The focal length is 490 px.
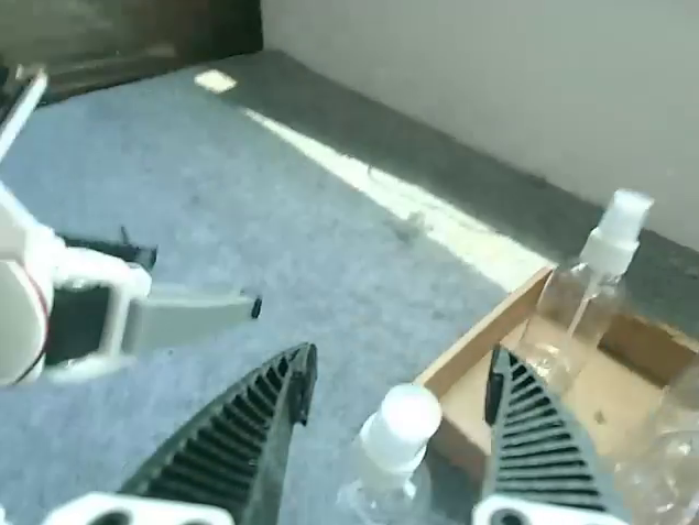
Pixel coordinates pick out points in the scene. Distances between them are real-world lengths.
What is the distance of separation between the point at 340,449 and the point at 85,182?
355mm

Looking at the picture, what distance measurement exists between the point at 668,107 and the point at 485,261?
0.619 feet

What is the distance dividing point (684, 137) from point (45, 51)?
25.71 inches

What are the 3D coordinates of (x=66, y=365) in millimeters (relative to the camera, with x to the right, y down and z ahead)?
(-104, 38, 186)

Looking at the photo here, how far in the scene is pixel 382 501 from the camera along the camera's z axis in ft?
0.58

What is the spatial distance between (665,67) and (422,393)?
371 mm

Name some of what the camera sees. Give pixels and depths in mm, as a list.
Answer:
- box wall (482,350): 326 mm

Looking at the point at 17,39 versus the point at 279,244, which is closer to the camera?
the point at 279,244

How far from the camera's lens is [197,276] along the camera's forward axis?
15.15 inches

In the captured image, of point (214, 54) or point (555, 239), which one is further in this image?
point (214, 54)

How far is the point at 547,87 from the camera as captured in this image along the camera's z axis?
0.46 m

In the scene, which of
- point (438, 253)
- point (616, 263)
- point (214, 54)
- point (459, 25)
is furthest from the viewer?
point (214, 54)

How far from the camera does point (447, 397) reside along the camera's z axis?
310 mm

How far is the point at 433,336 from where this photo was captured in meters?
0.35

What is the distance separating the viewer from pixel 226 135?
1.786 ft

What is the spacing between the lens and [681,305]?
0.38 m

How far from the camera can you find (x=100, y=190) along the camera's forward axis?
0.46 m

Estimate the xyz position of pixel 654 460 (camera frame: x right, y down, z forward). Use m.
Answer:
(0.149, 0.097, 0.239)
